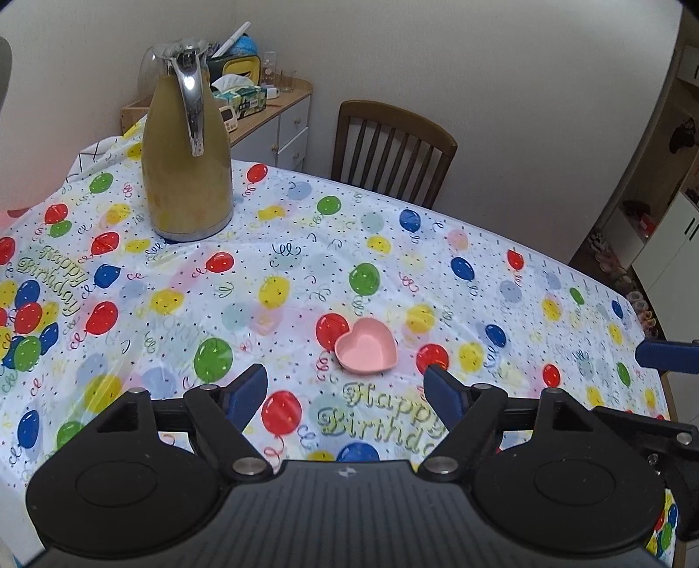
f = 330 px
Point [233, 153] has a depth from the camera of 65.3 centimetres.
Point [619, 384] has a depth from the camera of 38.7 centimetres.
Point [332, 251] has a depth from the camera of 46.5 centimetres.
Point [315, 135] has a depth from the camera of 115.7 centimetres.
Point [307, 122] has a depth from the camera of 110.4 centimetres.
